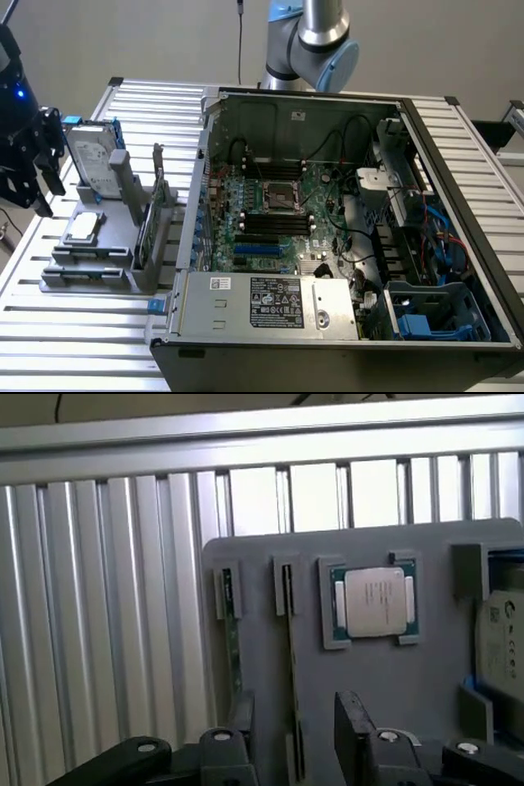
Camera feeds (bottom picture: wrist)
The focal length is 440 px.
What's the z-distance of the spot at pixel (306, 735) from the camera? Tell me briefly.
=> The spot at pixel (306, 735) sits 287 millimetres from the camera.
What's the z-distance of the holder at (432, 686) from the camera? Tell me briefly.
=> The holder at (432, 686) sits 292 millimetres from the camera.
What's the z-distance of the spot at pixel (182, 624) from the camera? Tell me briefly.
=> The spot at pixel (182, 624) sits 297 millimetres from the camera.
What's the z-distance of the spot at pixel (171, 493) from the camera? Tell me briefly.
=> The spot at pixel (171, 493) sits 291 millimetres from the camera.
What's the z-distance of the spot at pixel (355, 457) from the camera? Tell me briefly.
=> The spot at pixel (355, 457) sits 289 millimetres from the camera.
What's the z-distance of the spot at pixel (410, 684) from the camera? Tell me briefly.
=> The spot at pixel (410, 684) sits 292 millimetres from the camera.
